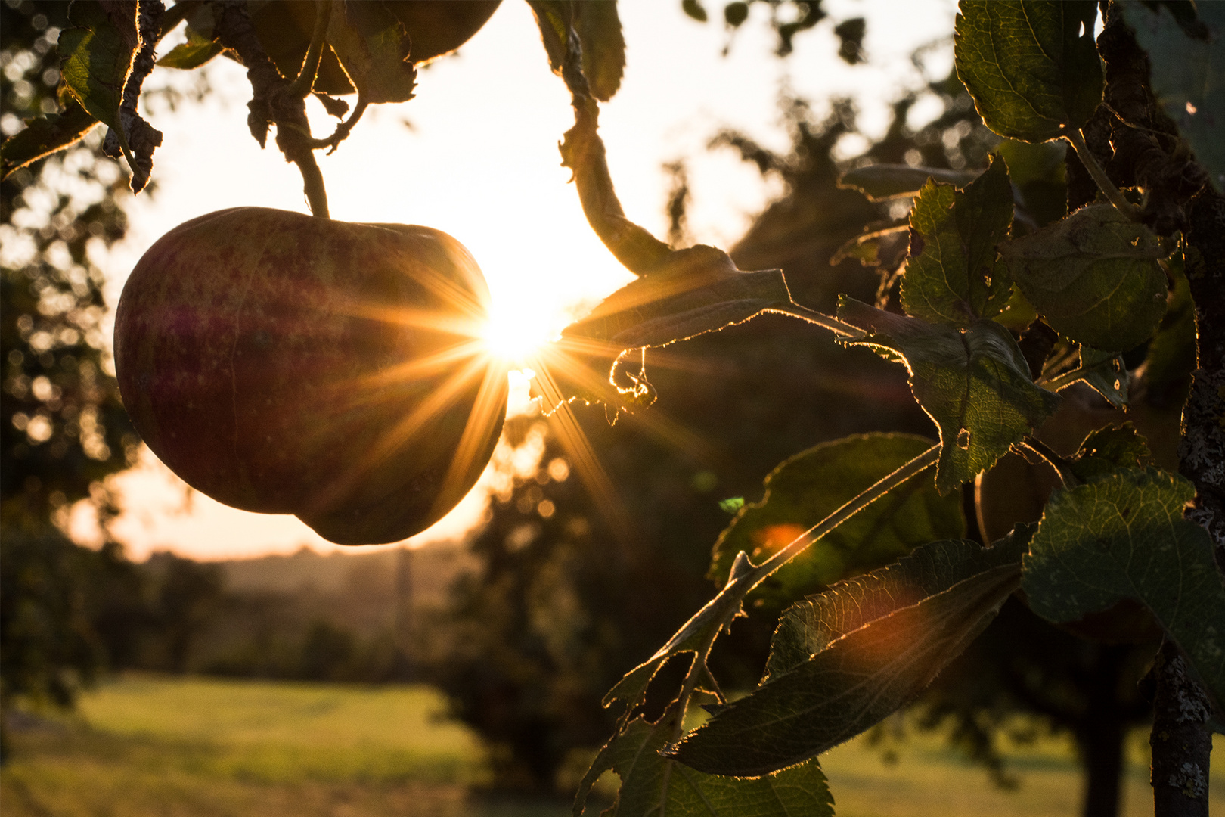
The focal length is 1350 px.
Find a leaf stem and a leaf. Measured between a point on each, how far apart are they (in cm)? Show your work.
Leaf stem: pixel (843, 514), depth ≈ 25.6 cm
Leaf: pixel (848, 681), depth ≈ 21.8 cm
Offset across the image ≈ 2.5 cm
Depth offset = 25.6 - 21.8 = 3.8 cm
Distance = √(offset across the image² + depth offset²) = √(2.5² + 3.8²) = 4.5 cm
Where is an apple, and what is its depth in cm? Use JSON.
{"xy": [314, 369], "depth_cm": 27.7}
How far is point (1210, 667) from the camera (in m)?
0.195
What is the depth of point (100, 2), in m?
0.257
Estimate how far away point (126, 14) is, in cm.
25.6
